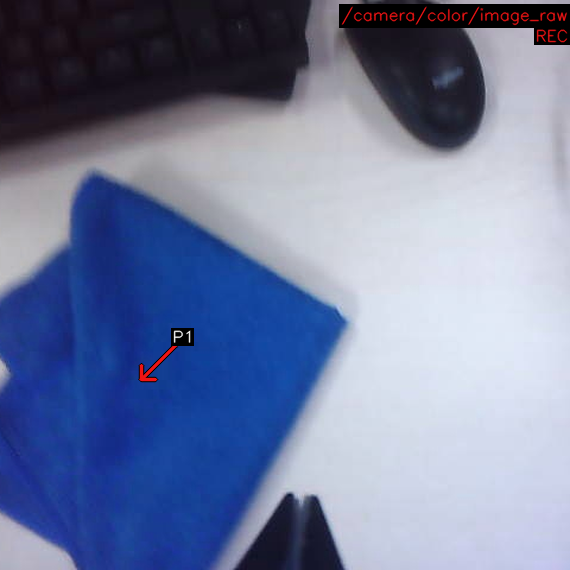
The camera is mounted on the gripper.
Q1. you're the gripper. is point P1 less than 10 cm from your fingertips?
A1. no

